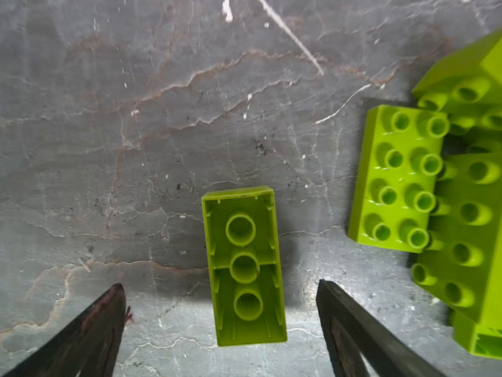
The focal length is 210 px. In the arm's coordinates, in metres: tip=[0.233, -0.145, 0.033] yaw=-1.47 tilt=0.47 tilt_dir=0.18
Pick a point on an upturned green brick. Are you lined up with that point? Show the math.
Upturned green brick: at (243, 267)
Going straight down, the gripper lands at: (222, 298)
Gap right in the image ~ 0.010 m
Gap up in the image ~ 0.012 m
Image right, in the arm's axes = (cos(yaw), sin(yaw)) = (cos(-1.47), sin(-1.47)) = (0.101, -0.995)
Image up, in the arm's axes = (-sin(yaw), cos(yaw)) = (0.995, 0.101)
Move = gap right * image right + gap up * image up = 0.010 * (0.101, -0.995) + 0.012 * (0.995, 0.101) = (0.013, -0.009) m
Goal = tip + move = (0.233, -0.145) + (0.013, -0.009) = (0.246, -0.154) m
Distance to move = sqrt(0.013**2 + (-0.009)**2) = 0.016 m
Lined up (within 0.02 m)? 0.016 < 0.02, so yes
